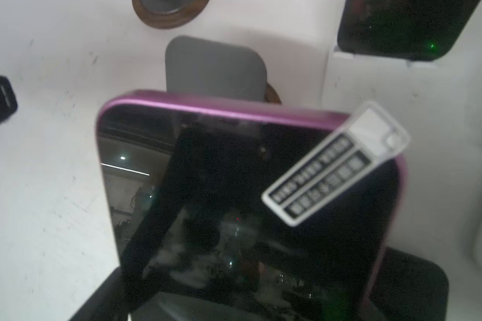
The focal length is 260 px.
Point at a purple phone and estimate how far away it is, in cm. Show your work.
Position in the image: (243, 289)
Edges: (113, 228), (388, 226)
Size in the image = √((388 − 113)² + (228 − 226)²) = 275 px
Real size ≈ 7.1 cm
Depth = focal length × real size ÷ size in the image = 260 × 7.1 ÷ 275 = 6.7 cm
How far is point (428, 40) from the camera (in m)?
0.169
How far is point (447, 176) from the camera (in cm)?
19.6
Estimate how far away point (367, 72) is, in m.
0.223
